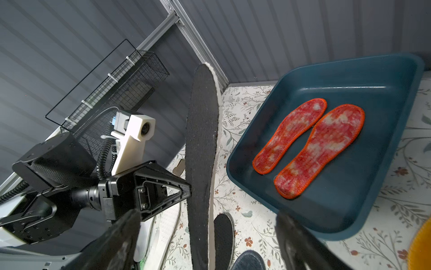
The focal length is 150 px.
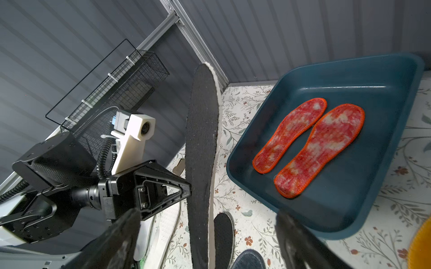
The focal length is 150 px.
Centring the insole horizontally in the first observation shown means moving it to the left.
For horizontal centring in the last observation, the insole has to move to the left.
